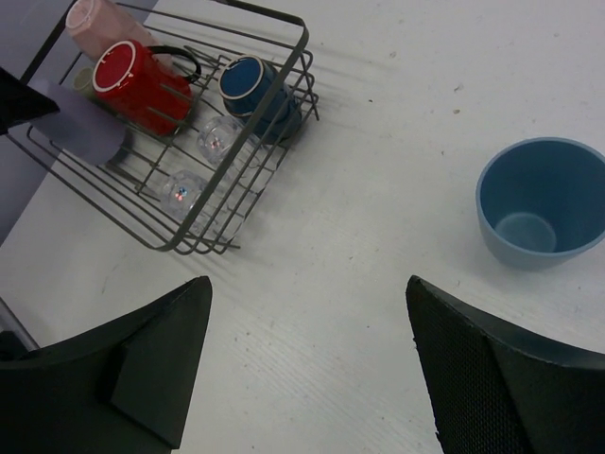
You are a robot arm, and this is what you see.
Is the camera closer to point (354, 78) than to point (196, 181)?

no

Is the camera closer to point (176, 329) than to point (547, 388)?

no

Is the camera closer to point (521, 352) than to point (250, 370)?

yes

I need to know: is point (332, 407) over 70 centimetres from the camera?

no

Point (354, 78) is how far from point (250, 370) in cm?

33.9 centimetres

